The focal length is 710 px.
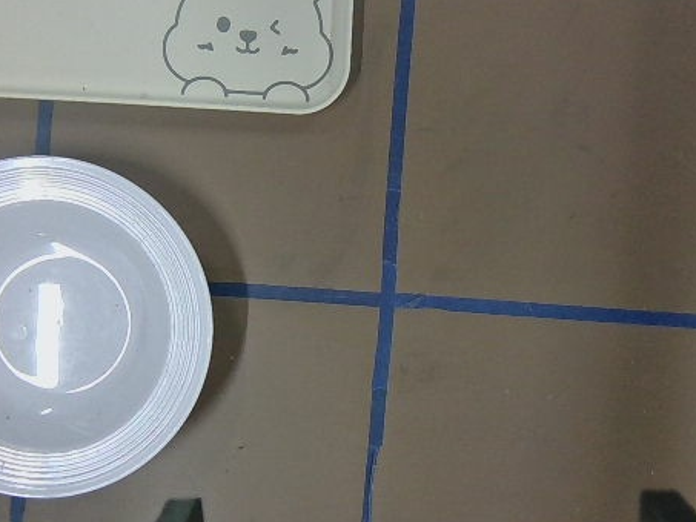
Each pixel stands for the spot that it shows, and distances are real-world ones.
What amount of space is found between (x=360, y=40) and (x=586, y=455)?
32.9 cm

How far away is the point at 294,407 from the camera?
1.640ft

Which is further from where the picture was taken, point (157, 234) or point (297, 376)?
point (297, 376)

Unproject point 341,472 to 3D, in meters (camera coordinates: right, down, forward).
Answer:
(-0.004, 0.147, 0.501)

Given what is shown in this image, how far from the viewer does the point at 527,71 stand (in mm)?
490

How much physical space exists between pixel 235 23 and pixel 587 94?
0.811ft

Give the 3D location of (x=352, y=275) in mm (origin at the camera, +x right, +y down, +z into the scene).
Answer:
(3, 10, 497)

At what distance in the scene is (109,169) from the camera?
0.50m

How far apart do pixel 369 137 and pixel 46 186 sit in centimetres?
21.5

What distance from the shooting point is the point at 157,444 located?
0.47 m

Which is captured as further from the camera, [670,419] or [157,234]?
[670,419]

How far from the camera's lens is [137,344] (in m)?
0.49

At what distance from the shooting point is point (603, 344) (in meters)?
0.49

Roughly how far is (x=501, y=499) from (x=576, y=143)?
0.833 feet

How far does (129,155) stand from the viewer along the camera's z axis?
496 millimetres

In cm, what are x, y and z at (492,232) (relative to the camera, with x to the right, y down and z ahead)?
(10.0, -2.0, 49.4)

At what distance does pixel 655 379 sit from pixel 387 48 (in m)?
0.30

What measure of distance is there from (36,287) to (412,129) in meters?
0.28

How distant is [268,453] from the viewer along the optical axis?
1.645 ft

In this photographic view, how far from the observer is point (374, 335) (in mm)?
498
